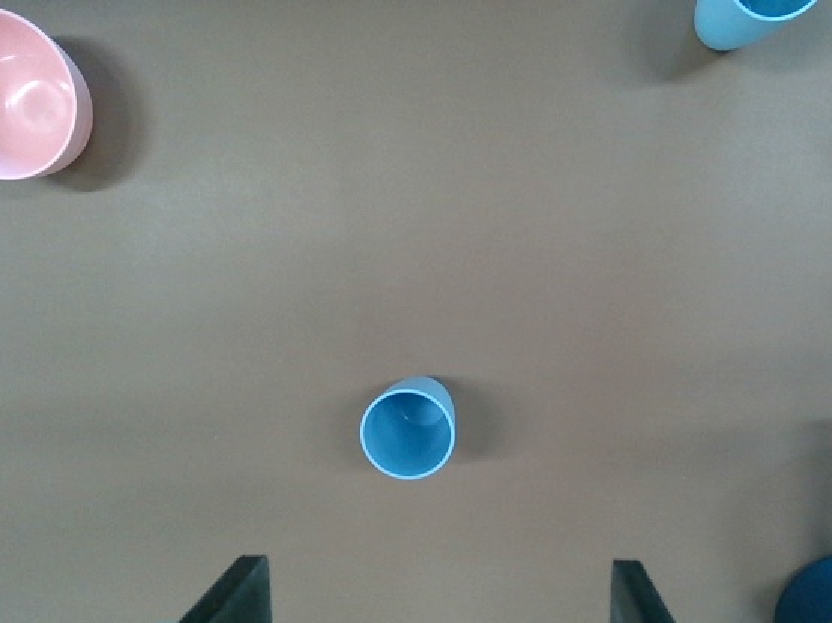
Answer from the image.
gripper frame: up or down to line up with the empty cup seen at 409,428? Down
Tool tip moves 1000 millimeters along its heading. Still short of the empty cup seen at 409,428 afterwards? No
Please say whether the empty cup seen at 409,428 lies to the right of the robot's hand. No
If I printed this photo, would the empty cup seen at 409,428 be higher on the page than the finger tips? Yes
